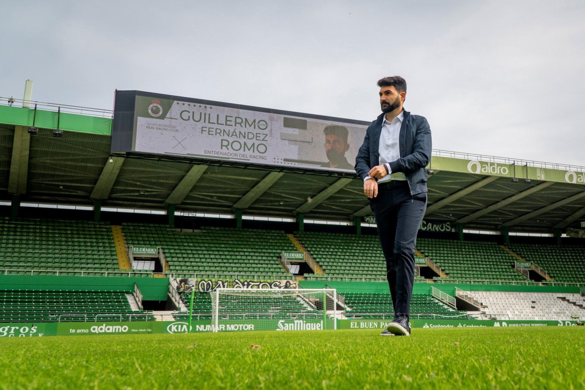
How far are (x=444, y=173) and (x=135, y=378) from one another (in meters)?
25.9

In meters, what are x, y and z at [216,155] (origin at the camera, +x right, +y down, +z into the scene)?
(-3.36, -1.75, 21.11)

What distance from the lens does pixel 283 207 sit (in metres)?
31.4

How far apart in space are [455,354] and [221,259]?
2502 cm

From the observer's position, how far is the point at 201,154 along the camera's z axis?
20922 millimetres

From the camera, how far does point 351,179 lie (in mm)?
24906

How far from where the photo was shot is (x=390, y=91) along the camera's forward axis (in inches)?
180

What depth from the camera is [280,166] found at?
22.1 meters

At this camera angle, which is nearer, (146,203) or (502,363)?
(502,363)

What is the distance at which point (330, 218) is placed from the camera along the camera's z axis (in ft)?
112

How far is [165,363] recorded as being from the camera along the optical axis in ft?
6.40

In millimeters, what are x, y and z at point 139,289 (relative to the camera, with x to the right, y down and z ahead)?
(-7208, 4439, 22516)

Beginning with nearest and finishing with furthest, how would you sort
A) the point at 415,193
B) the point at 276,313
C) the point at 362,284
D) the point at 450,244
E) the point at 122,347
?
the point at 122,347, the point at 415,193, the point at 276,313, the point at 362,284, the point at 450,244

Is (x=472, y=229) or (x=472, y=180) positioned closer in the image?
(x=472, y=180)

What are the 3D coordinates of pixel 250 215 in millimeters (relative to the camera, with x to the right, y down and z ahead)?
(-2826, 1368, 32156)

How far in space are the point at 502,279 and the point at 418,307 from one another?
9350 mm

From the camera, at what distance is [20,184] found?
25.1 meters

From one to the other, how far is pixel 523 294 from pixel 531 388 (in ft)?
105

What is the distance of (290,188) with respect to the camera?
27125 mm

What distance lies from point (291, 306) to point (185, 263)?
7583 millimetres

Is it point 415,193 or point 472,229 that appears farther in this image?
point 472,229

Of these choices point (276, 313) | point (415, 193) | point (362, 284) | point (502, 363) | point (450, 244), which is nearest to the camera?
point (502, 363)

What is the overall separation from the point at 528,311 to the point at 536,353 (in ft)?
95.9
